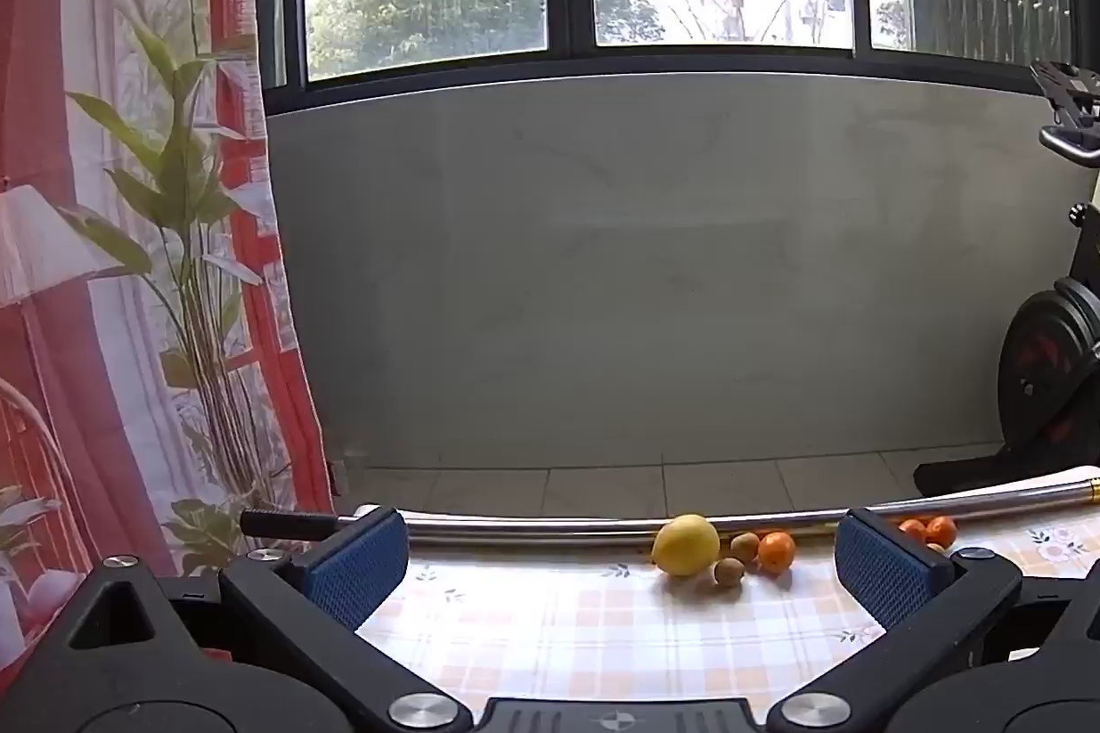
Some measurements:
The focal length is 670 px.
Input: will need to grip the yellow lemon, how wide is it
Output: Around 60mm
